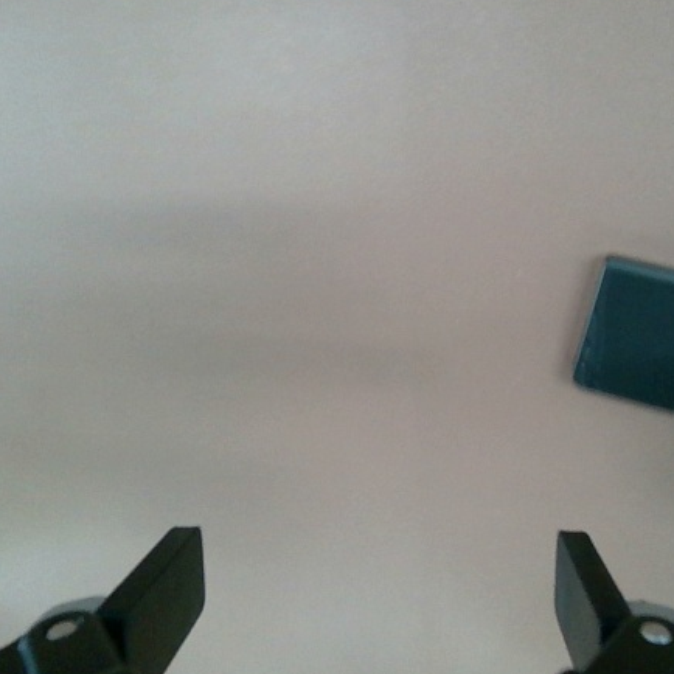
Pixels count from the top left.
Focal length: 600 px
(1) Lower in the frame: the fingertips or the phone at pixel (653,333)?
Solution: the fingertips
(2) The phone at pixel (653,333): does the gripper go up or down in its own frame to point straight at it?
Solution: up
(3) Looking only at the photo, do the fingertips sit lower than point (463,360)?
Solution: yes
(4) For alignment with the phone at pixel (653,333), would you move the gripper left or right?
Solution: right
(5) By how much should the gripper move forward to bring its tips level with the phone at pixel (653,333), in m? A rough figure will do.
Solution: ~0.20 m
